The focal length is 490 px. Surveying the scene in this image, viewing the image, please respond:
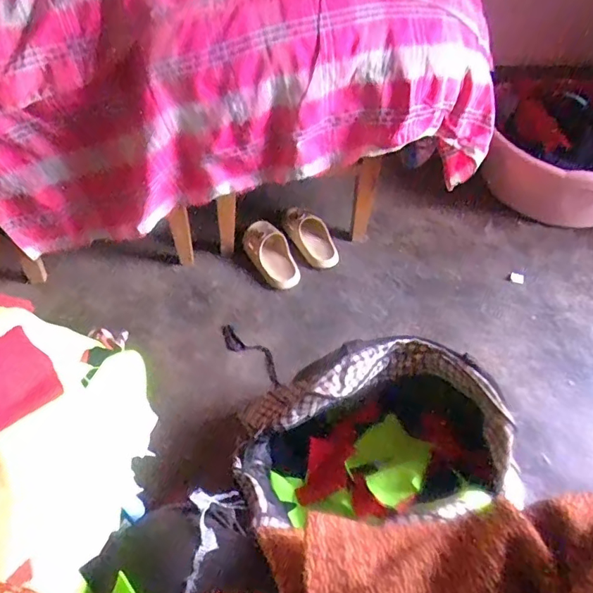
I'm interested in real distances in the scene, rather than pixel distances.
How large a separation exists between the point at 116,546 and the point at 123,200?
0.708 metres

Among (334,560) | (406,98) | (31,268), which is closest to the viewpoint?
(334,560)

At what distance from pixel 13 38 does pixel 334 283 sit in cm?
76.1

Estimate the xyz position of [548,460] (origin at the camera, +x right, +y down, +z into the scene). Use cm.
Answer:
(47.4, 30.7, 91.2)

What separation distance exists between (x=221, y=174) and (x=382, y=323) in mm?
478

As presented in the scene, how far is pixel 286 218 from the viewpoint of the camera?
1.211 metres

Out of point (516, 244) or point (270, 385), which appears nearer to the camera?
point (270, 385)

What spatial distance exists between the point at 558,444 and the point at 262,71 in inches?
34.26

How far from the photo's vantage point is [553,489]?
2.870 feet

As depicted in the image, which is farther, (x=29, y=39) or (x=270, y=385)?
(x=270, y=385)

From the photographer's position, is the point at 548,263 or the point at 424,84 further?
the point at 548,263

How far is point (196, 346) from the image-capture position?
1.042 m

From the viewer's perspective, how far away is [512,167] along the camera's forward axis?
1111 millimetres

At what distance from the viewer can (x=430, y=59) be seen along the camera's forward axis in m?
0.808

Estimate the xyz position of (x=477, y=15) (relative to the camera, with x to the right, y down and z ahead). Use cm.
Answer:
(30.8, -47.7, 82.6)

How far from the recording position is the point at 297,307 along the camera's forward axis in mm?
1112

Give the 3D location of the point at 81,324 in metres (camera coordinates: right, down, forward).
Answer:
(-0.471, 0.061, 1.065)

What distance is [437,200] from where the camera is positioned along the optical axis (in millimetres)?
1191

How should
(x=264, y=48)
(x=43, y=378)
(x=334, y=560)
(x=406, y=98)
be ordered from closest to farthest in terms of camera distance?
(x=334, y=560)
(x=43, y=378)
(x=264, y=48)
(x=406, y=98)

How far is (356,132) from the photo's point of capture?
875 mm

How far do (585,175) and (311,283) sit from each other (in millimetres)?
682

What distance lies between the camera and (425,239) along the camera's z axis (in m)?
1.245

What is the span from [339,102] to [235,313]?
1.641ft
